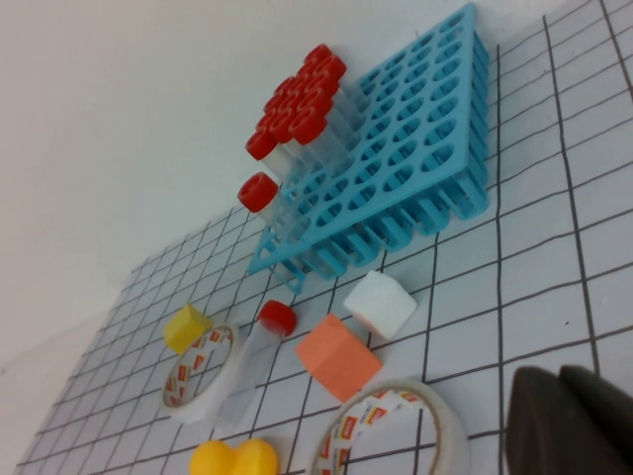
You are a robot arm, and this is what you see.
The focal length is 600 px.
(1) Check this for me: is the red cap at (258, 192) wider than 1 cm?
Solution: yes
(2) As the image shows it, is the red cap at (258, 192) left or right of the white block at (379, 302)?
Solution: left
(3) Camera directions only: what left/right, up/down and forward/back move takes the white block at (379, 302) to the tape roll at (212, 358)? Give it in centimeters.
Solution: 13.7 cm to the left; 6.7 cm down; 15.9 cm forward
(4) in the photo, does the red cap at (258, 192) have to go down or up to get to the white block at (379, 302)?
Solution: down
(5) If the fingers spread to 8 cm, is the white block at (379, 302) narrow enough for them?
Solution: yes
